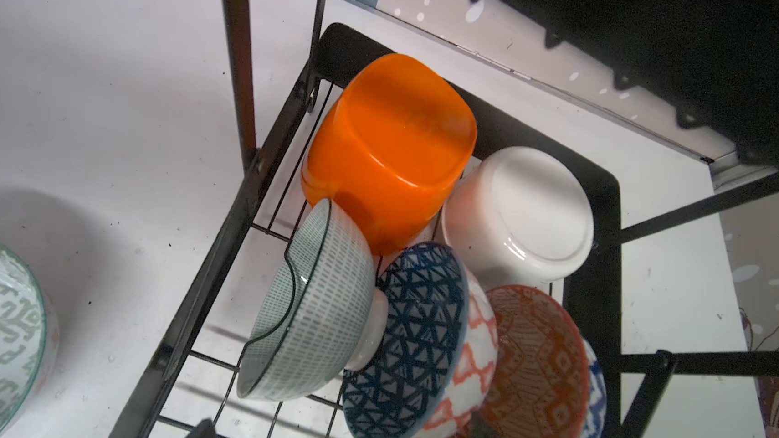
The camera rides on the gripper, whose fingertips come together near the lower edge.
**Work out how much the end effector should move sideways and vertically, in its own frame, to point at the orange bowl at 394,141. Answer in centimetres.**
Go 3.1cm right and 6.4cm up.

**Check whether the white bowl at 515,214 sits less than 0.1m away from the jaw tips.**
No.

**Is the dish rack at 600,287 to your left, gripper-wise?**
No.

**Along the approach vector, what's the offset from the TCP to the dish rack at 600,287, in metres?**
About 0.150m.

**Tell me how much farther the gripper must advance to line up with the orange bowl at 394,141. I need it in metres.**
That'd be 0.126m.

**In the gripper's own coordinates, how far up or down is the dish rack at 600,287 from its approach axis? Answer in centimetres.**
Move 4.4cm down.

